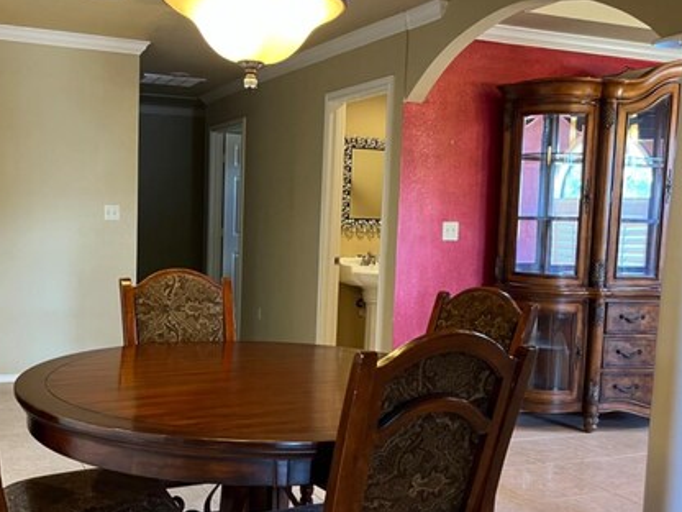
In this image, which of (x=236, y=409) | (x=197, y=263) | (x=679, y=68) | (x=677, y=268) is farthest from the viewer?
(x=197, y=263)

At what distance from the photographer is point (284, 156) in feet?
20.0

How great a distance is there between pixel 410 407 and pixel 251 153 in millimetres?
5363

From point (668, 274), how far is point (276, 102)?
12.8 feet

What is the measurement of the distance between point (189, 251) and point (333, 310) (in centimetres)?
369

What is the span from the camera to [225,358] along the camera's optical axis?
2.66m

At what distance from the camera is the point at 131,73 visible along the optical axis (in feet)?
18.4

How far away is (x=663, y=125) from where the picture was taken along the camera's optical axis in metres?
4.79

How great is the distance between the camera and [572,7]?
15.0ft

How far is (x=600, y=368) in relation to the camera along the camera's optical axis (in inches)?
186

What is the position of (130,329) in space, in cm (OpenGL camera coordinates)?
(-78, -27, -295)

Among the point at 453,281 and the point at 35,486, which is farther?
the point at 453,281

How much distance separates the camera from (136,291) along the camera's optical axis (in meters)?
3.00

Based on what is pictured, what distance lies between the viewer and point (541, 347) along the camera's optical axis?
4.75 m

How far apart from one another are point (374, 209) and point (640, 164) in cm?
221

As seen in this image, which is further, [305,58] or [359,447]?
[305,58]

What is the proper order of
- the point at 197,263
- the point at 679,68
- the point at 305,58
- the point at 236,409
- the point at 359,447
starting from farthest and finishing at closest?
1. the point at 197,263
2. the point at 305,58
3. the point at 679,68
4. the point at 236,409
5. the point at 359,447

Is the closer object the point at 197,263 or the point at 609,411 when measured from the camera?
the point at 609,411

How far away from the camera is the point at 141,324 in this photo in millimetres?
2990

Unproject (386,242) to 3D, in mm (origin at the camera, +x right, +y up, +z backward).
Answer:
(262, 79, -4796)

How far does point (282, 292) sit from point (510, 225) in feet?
6.55

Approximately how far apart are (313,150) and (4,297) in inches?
92.0

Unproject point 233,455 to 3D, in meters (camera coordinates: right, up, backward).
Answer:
(-0.23, -0.43, -1.69)
